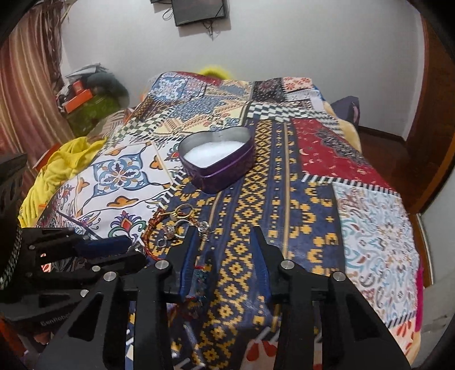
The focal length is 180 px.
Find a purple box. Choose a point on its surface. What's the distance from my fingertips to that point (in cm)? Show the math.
Where the fingertips would meet: pixel (223, 236), depth ≈ 12.9 cm
Purple box: pixel (215, 178), depth ≈ 18.3 cm
Ahead = object depth - fingertip depth = 18.3 - 12.9 = 5.4 cm
Right of the fingertips ≈ -0.8 cm
Down from the fingertips ≈ -4.7 cm
Distance = √(ahead² + right² + down²) = √(5.4² + (-0.8)² + (-4.7)²) = 7.2 cm
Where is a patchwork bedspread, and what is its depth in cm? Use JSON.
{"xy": [318, 202], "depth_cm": 15.4}
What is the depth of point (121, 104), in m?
1.516
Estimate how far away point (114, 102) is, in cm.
139.5
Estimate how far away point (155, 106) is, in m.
0.550
